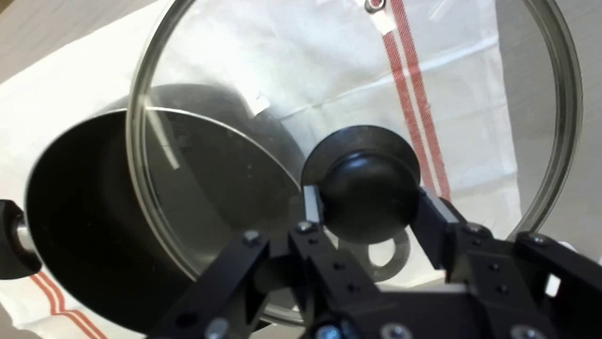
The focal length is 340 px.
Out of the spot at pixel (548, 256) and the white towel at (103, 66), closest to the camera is the spot at pixel (548, 256).
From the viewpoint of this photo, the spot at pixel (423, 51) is 32 cm away.
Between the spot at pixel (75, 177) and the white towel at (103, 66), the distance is 11 cm.
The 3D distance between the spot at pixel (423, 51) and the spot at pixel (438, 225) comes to 23 cm.
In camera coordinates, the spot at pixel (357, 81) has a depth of 33 cm.
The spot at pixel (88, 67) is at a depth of 34 cm.
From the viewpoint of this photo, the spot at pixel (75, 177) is 34 cm away.
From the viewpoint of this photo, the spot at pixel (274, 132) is 35 cm away.
